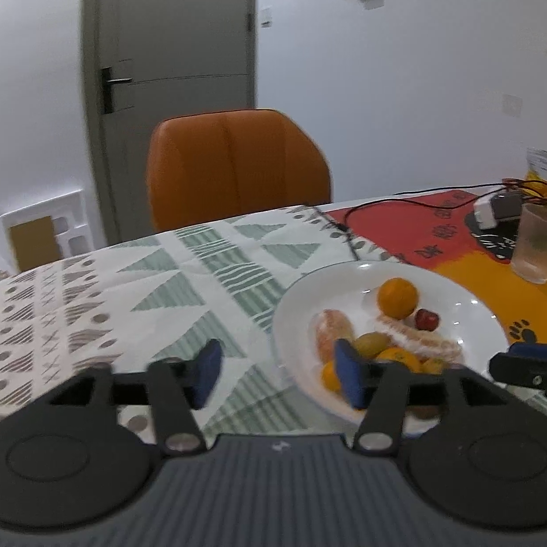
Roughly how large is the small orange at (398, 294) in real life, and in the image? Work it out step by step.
Physical size ≈ 3.9 cm
Edges: (389, 317), (405, 279)
Apparent size = √((405 − 389)² + (317 − 279)²) = 41 px
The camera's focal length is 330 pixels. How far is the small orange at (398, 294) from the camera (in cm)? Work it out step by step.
Depth = focal length × physical size ÷ apparent size = 330 × 3.9 ÷ 41 = 31.4 cm
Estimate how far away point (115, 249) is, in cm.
43.5
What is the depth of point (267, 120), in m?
0.794
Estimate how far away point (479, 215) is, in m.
0.524
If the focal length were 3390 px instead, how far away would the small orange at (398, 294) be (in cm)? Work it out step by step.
Depth = focal length × physical size ÷ apparent size = 3390 × 3.9 ÷ 41 = 322.5 cm
